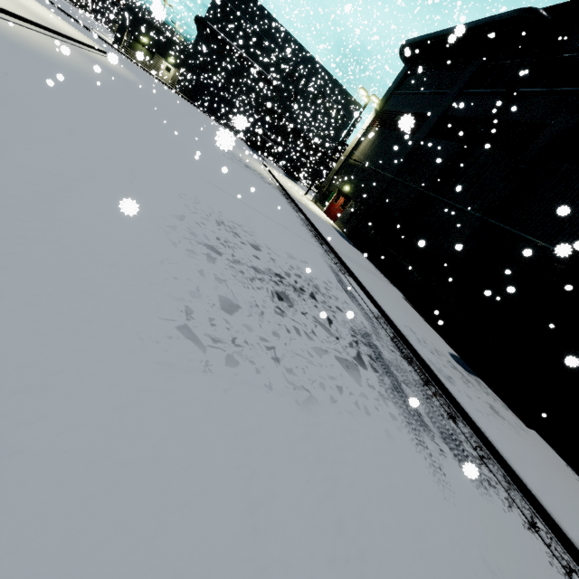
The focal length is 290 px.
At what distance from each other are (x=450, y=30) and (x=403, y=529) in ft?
84.7

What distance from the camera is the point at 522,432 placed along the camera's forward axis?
7848mm

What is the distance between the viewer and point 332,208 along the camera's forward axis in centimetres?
2489

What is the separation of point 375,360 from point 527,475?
3544 millimetres

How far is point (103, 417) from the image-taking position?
2236 mm

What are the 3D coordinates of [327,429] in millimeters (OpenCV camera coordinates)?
(473, 1762, 3648)

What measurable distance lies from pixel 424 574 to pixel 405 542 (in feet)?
0.87

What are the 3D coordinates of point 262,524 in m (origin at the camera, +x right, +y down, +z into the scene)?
(-0.21, 1.87, 2.31)

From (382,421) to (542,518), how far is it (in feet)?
11.3

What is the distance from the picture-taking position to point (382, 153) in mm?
21781

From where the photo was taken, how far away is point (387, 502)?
10.8 ft

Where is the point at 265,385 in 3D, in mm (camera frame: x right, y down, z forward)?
(-298, 1199, 3602)

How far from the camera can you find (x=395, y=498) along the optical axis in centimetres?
343

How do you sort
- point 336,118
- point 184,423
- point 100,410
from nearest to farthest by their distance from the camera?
point 100,410, point 184,423, point 336,118

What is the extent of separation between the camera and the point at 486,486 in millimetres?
4918

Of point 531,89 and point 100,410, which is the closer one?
point 100,410

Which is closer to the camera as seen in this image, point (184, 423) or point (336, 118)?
point (184, 423)

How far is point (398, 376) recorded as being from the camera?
21.3 ft

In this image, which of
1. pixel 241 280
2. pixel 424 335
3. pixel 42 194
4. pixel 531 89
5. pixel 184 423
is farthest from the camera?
pixel 531 89

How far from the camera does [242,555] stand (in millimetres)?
2062

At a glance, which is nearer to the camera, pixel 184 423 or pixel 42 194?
pixel 184 423

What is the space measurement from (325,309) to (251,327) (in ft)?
9.81

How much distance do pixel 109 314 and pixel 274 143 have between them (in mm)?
38833
